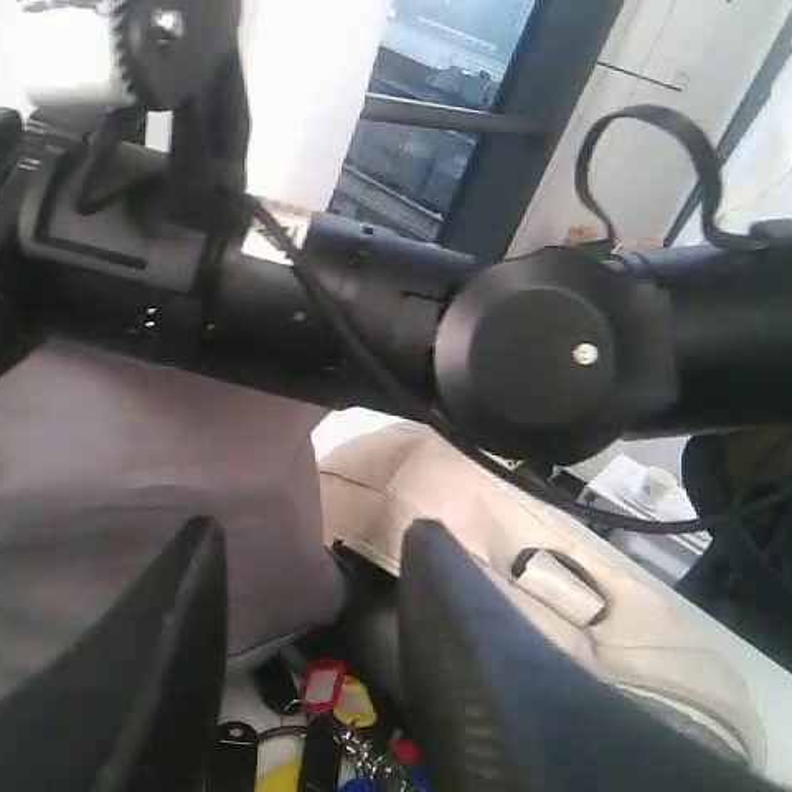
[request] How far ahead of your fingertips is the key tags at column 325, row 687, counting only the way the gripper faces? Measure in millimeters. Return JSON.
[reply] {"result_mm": 227}
